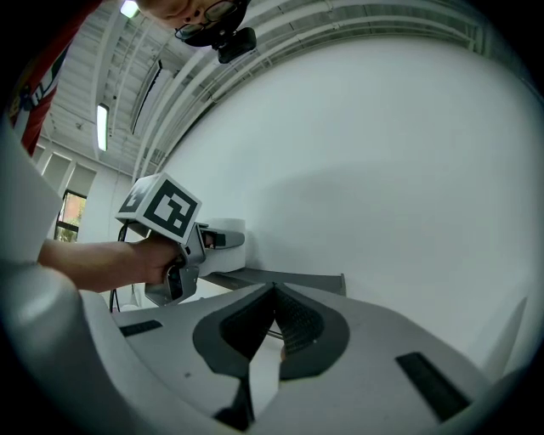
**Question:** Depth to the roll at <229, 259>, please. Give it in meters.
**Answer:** 0.241 m

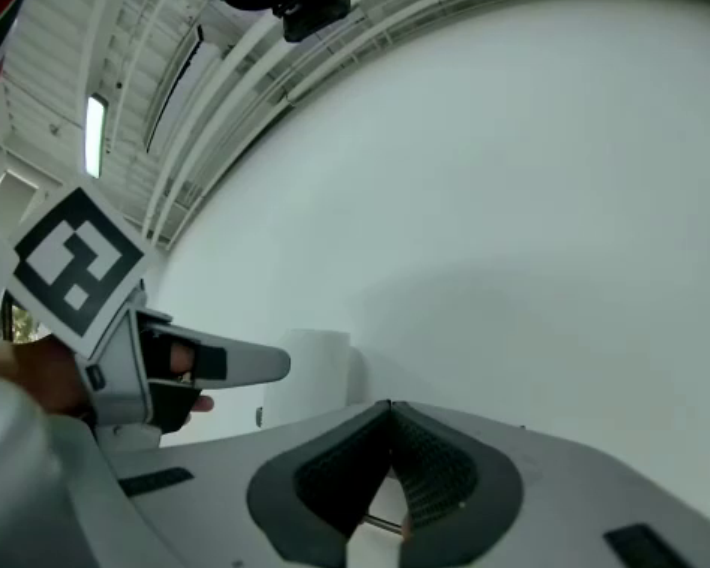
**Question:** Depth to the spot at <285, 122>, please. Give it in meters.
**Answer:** 1.148 m

